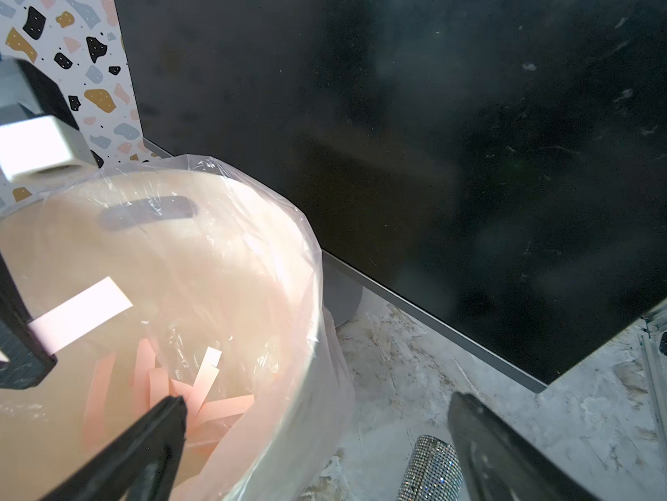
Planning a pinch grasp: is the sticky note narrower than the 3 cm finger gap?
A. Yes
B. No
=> A
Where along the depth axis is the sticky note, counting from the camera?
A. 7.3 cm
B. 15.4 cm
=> B
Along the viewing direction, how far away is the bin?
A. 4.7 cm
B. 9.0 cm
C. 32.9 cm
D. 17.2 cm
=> D
